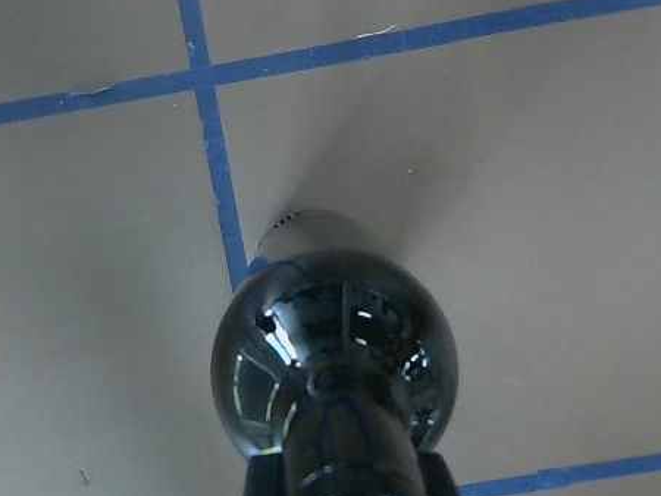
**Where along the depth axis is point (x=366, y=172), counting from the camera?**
339 millimeters

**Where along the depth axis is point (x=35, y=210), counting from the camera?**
335 millimeters

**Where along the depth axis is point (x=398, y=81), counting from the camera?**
332 millimeters

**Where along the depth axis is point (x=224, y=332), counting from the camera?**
198 millimeters

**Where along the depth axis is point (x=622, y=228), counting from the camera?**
349 millimeters

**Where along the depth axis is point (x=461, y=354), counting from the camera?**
357 millimeters

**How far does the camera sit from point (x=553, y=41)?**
331 millimeters

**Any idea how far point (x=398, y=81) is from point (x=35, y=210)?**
192 millimeters

